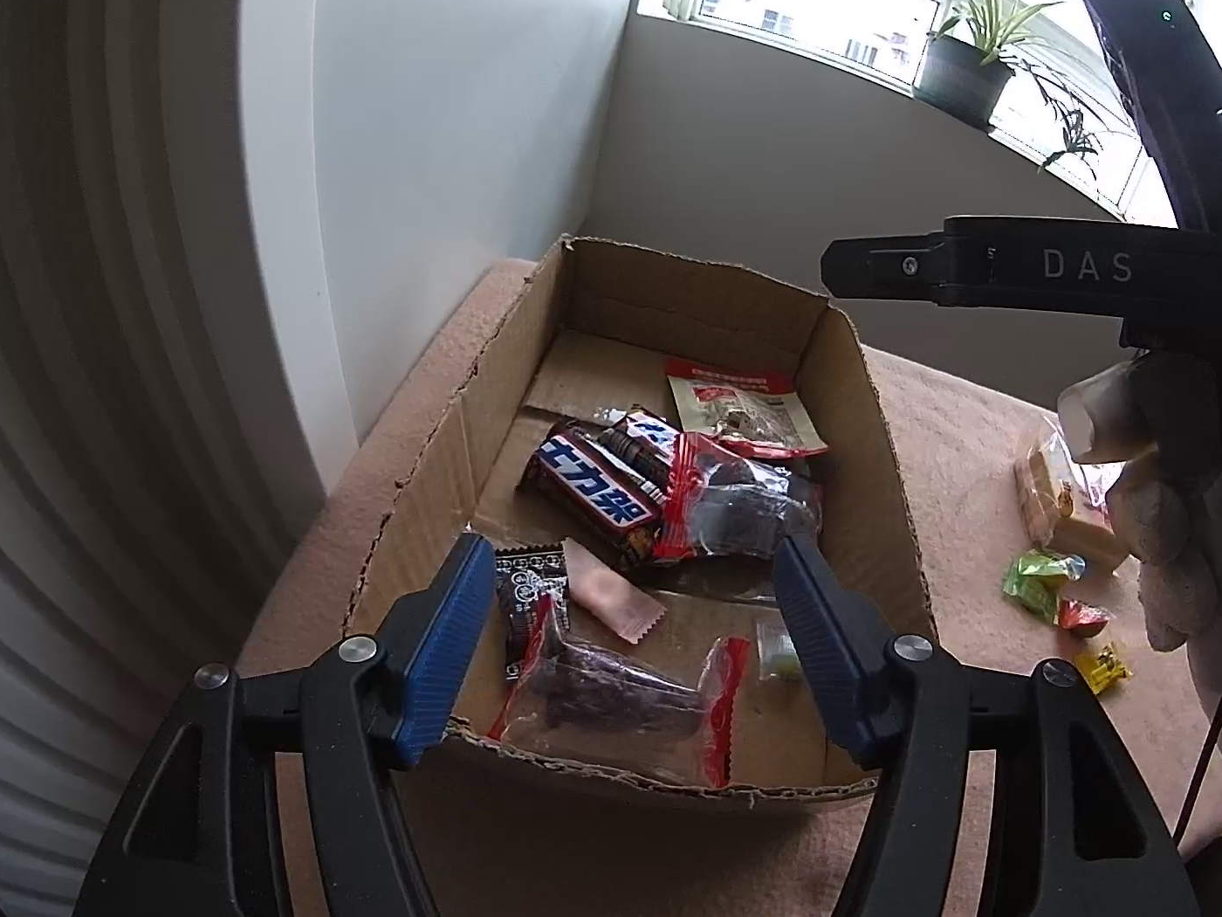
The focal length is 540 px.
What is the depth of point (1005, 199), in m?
0.655
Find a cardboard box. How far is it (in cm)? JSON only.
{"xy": [434, 451], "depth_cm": 16.6}
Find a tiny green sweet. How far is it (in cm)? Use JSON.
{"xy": [778, 651], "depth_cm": 17.8}
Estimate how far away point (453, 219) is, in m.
0.302
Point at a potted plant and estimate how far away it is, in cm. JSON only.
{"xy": [968, 65], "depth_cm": 54.8}
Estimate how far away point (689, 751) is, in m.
0.139
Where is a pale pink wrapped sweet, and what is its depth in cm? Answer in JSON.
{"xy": [614, 594], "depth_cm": 19.2}
